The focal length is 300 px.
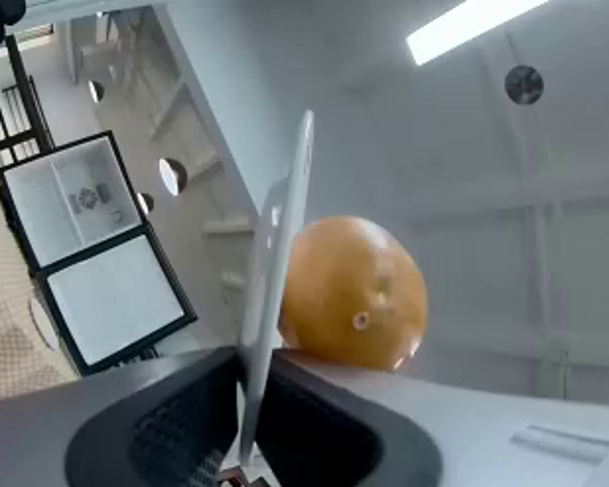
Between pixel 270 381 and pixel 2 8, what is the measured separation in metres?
1.81

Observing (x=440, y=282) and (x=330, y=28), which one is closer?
(x=330, y=28)

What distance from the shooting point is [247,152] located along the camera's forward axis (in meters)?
2.15

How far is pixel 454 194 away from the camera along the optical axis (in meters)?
2.58

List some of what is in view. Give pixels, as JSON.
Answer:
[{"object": "plate", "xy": [284, 233]}, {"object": "orange food", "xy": [355, 290]}]

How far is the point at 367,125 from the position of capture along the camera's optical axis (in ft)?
9.58

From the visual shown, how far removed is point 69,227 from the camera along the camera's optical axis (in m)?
1.02

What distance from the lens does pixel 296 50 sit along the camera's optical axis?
97.20 inches

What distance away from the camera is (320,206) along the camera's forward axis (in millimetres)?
2576

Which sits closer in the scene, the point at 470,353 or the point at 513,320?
the point at 513,320

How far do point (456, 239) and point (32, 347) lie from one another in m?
3.06

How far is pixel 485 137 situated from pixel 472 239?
931mm

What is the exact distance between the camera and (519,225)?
7.448ft

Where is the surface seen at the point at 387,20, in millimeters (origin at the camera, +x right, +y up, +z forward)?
(761, 1829, 2088)

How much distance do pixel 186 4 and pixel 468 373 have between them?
461.2cm

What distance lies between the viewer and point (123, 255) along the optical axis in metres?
0.94

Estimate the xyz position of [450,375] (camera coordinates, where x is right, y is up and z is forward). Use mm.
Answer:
(1762, -1592, 3396)

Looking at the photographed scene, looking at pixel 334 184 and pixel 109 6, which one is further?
pixel 334 184
